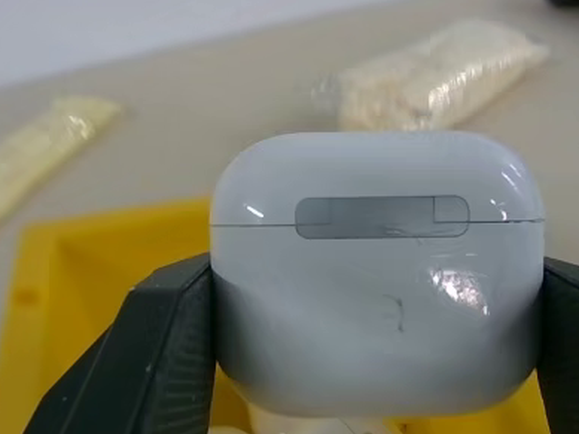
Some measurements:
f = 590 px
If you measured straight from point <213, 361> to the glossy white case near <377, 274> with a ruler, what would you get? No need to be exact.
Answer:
roughly 3 cm
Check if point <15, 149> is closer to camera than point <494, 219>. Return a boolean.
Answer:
False
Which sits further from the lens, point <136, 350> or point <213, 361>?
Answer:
The farther one is point <213, 361>.
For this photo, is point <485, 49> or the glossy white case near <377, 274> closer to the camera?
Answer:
I'd say the glossy white case near <377, 274>.
